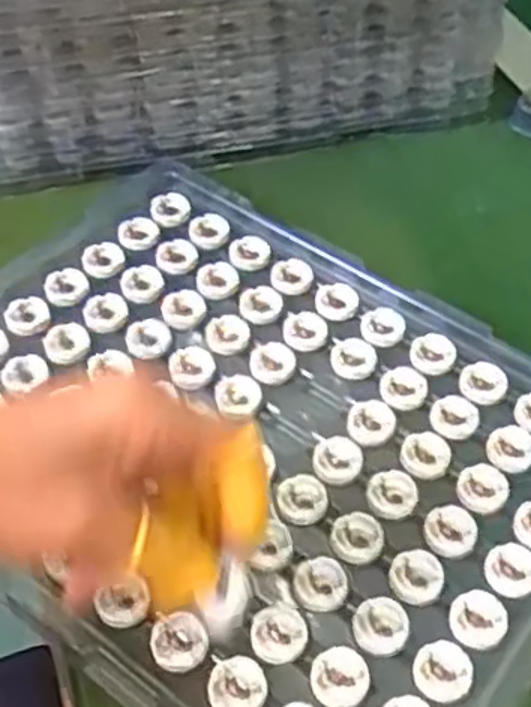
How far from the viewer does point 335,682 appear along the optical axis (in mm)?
351

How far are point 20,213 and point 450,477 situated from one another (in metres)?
0.33

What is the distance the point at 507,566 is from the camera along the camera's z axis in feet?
1.24

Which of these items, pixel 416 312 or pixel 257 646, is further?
pixel 416 312

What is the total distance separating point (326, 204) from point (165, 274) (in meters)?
0.14

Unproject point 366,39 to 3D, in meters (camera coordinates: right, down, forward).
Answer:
(0.063, -0.195, 0.539)

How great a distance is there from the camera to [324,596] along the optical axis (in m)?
0.37

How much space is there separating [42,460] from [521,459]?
238 millimetres

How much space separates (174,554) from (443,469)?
157mm

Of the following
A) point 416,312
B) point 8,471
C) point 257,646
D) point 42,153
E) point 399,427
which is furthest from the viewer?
point 42,153

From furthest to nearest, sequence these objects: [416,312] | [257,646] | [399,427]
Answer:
1. [416,312]
2. [399,427]
3. [257,646]

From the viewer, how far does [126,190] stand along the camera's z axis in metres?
0.58

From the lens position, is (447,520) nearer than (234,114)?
Yes

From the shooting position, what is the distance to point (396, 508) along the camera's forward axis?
399mm

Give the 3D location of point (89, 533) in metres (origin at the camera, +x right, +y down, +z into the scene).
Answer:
(-0.056, 0.058, 0.283)

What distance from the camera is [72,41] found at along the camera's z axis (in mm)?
493

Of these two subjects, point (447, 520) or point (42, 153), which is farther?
point (42, 153)

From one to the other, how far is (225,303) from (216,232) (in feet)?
0.17

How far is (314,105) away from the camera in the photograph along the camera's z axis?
0.57 metres

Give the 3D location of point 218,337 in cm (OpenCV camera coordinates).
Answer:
(-2.5, -0.8, 46.7)

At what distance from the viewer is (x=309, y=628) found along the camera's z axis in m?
0.36

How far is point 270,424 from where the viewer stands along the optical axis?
43.5 centimetres

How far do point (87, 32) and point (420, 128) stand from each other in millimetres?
232
